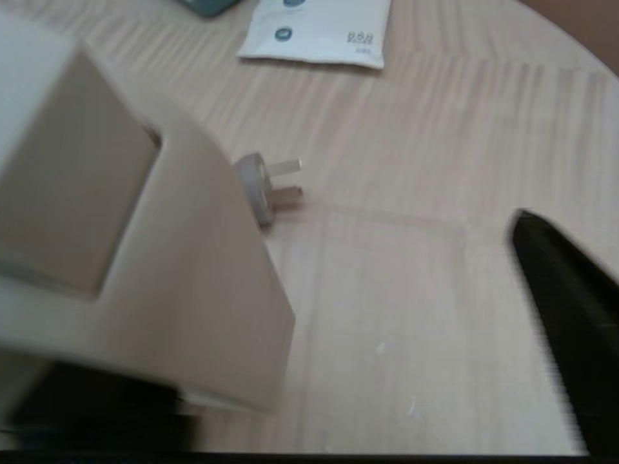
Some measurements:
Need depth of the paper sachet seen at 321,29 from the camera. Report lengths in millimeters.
roughly 271 millimeters
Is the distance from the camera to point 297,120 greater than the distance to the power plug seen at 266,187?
yes
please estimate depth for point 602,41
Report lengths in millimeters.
roughly 396 millimeters
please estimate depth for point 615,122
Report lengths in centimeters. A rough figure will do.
roughly 25 centimeters
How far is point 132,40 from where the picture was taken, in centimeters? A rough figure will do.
roughly 29 centimeters
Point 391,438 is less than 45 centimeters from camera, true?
yes
